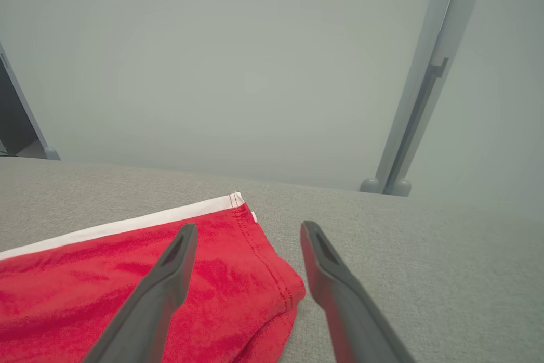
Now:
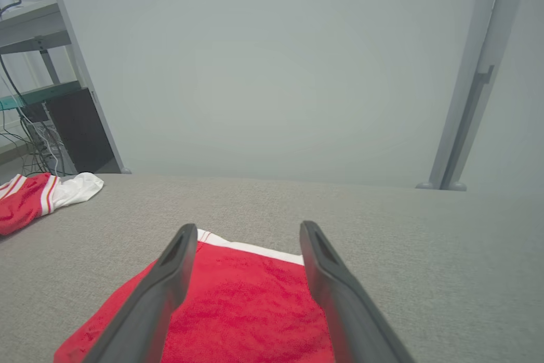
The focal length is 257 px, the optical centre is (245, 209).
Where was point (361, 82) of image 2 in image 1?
[311, 66]
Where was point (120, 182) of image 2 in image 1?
[14, 172]
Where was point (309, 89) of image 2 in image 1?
[255, 69]
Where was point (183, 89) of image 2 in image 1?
[110, 56]
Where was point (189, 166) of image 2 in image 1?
[123, 148]
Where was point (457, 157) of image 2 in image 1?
[404, 154]
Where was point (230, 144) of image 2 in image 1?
[169, 126]
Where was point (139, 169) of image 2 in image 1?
[66, 149]
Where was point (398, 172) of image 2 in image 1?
[346, 166]
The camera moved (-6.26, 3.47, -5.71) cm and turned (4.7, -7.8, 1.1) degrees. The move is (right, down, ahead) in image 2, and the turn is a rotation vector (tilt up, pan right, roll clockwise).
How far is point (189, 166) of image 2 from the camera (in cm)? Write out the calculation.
In image 1: (123, 148)
Lens distortion: small
With the camera's turn undone = (123, 148) rotated by (-4.7, 7.8, -1.1) degrees = (164, 174)
Shift in x = 164 − 189 = -25 px
Pixels from centre = 164 − 245 = -81 px
Depth = (focal length × move right − pixels from centre × move ahead) ÷ shift = (257 × (-6.26) − (-81) × (-5.71)) ÷ (-25) = (-1608.82 − 462.51) ÷ (-25) = -2071.33 ÷ (-25) = 82.9 cm
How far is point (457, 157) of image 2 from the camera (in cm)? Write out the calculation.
In image 1: (404, 154)
Lens distortion: too large to triangulate
Depth ≈ 57.8 cm
